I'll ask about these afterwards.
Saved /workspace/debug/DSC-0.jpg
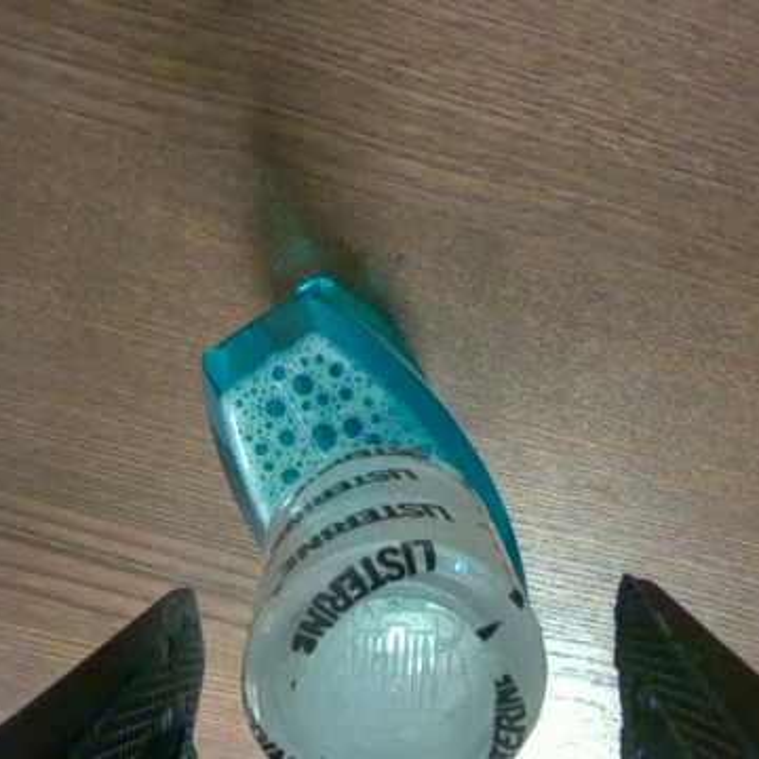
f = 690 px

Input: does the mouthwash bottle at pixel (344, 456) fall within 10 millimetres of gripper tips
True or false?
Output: False
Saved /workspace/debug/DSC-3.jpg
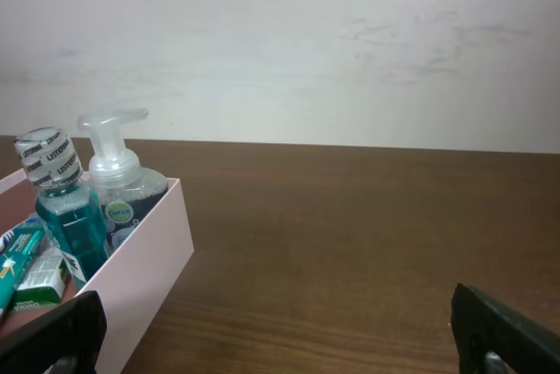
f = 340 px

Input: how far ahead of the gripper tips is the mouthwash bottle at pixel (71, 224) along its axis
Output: 116 millimetres
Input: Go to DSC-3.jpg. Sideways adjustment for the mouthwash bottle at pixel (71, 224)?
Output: Left 127 millimetres
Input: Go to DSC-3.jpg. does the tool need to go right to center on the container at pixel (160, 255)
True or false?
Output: False
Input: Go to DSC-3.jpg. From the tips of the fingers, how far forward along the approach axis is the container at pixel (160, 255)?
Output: 181 millimetres
